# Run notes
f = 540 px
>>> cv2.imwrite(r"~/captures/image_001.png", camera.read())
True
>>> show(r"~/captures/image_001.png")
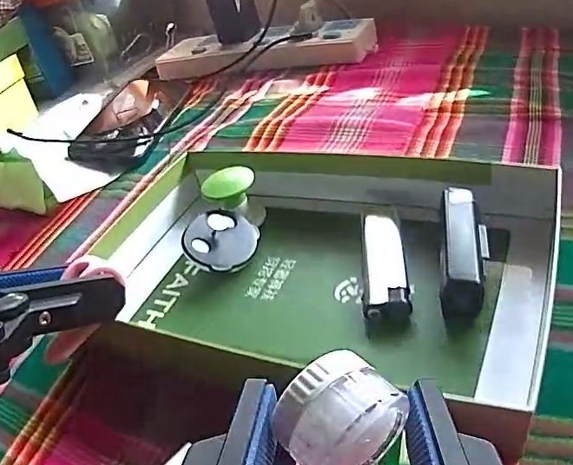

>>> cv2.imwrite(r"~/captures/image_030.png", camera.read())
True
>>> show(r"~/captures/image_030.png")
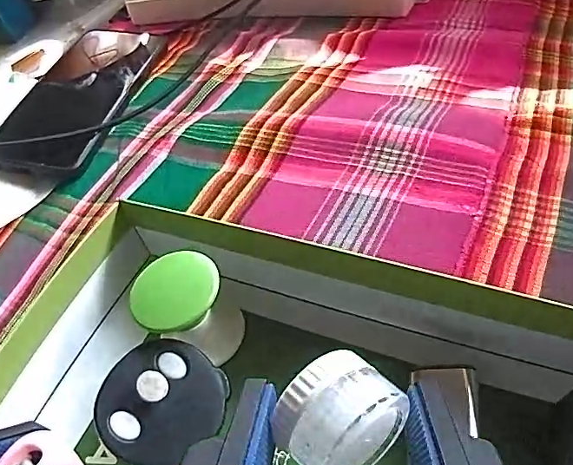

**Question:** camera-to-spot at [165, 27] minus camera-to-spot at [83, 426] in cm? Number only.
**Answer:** 24.0

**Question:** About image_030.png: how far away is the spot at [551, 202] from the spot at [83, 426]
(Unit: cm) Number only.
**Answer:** 20.9

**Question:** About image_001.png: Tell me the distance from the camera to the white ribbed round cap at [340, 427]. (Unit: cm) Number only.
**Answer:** 10.4

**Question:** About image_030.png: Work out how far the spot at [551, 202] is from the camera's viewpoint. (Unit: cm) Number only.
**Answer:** 20.5

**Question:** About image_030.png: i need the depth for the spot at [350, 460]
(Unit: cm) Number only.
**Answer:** 10.5

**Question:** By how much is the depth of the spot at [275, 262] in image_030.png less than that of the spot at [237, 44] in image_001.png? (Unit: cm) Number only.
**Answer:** 39.2

